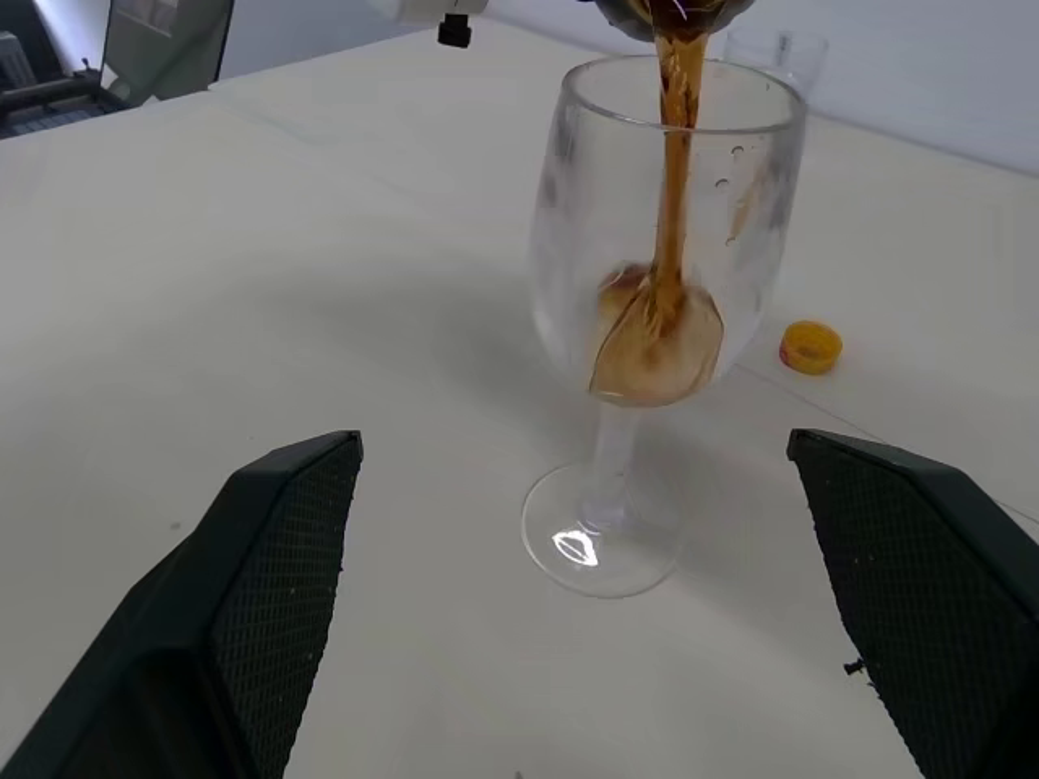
Question: Would a 7 cm slot accommodate the small yellow cap widthwise? (yes/no)
Answer: Yes.

Question: Quick one: depth of the drink?
Answer: 14.2 cm.

Question: depth from camera for the small yellow cap
Answer: 34.3 cm.

